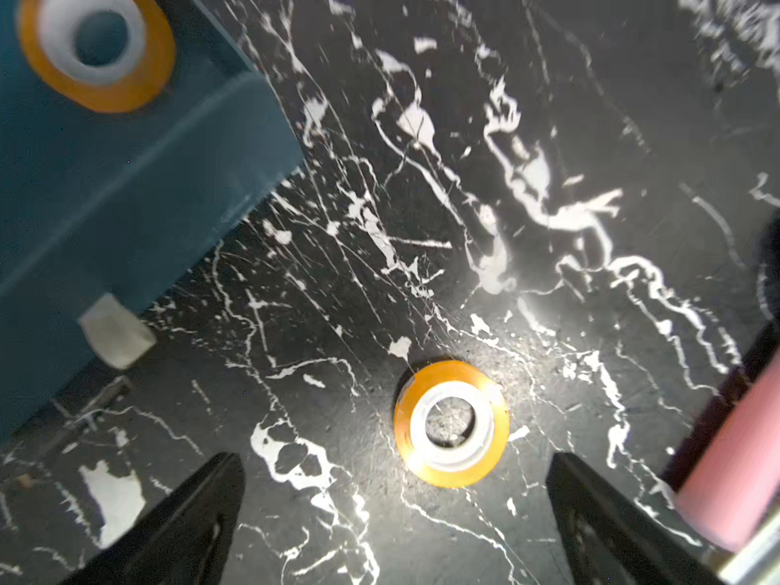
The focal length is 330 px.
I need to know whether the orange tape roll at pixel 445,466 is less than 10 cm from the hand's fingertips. yep
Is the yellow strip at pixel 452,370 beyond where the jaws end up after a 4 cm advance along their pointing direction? yep
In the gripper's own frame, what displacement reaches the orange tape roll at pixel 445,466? 2.2 cm right, then 5.1 cm down, then 3.8 cm forward
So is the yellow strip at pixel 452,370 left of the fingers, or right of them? right
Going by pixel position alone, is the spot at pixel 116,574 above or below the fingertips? below
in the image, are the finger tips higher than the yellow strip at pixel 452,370 nope
